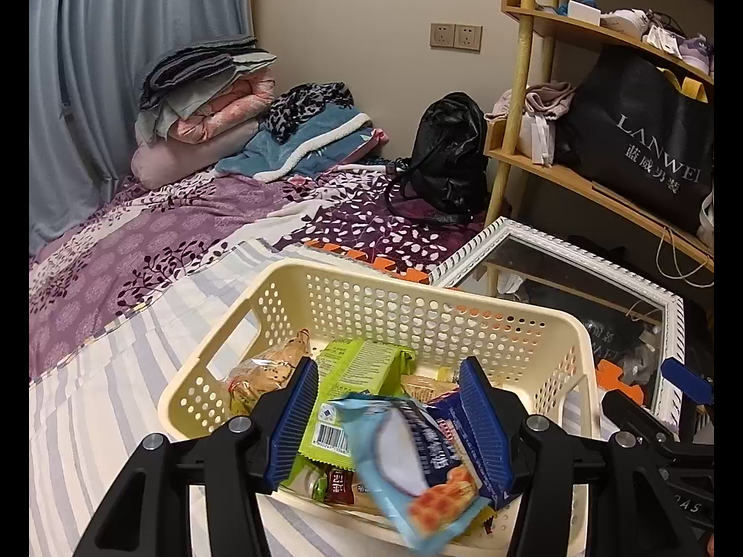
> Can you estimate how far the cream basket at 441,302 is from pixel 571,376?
12.4 centimetres
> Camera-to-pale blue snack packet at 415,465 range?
14.4 centimetres
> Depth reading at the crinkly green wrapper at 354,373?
23.1 centimetres
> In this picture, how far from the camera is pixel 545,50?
52.0 centimetres
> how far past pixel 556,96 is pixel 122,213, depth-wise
40.1 centimetres
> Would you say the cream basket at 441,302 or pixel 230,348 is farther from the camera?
Pixel 230,348
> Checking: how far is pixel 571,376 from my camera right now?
19.3 centimetres
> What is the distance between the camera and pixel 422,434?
15.8 centimetres
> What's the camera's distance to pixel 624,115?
34.2 centimetres
